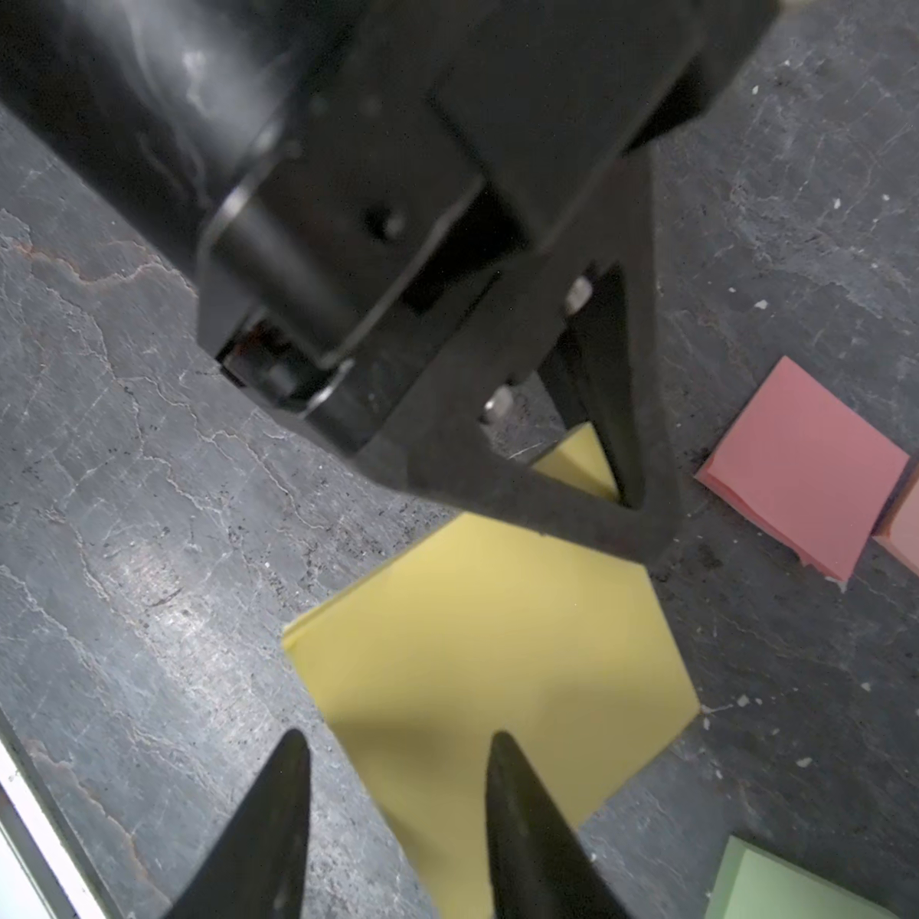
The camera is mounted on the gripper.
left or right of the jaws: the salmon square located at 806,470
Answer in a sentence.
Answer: With the gripper as reference, the salmon square located at 806,470 sits to the right.
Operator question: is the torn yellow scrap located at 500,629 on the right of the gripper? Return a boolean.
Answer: True
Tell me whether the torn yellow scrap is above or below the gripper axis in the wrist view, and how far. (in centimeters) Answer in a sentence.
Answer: According to the wrist camera, the torn yellow scrap sits relative to the claw's center line at 1.0 cm up.
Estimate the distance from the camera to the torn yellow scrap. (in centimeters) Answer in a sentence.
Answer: The torn yellow scrap appears at a camera distance of 10.7 cm.
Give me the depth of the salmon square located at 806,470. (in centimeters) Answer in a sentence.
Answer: Looking through the camera, the salmon square located at 806,470 is about 25.3 cm away.
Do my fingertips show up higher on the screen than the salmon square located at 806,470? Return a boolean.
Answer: False.
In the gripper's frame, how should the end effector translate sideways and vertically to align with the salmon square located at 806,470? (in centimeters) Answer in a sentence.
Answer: The sideways and vertical offset from the gripper's axis to the salmon square located at 806,470 is 19.6 cm right and 2.9 cm down.
